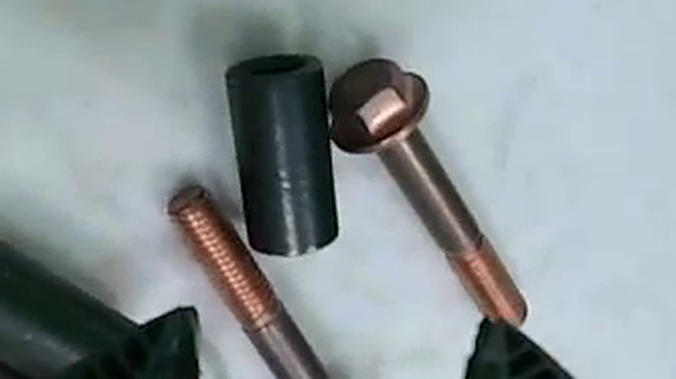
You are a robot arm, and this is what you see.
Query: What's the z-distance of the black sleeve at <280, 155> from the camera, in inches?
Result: 6.2 inches
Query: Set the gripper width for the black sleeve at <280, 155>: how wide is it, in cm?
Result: 1.7 centimetres
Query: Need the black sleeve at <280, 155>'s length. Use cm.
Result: 3.6 centimetres
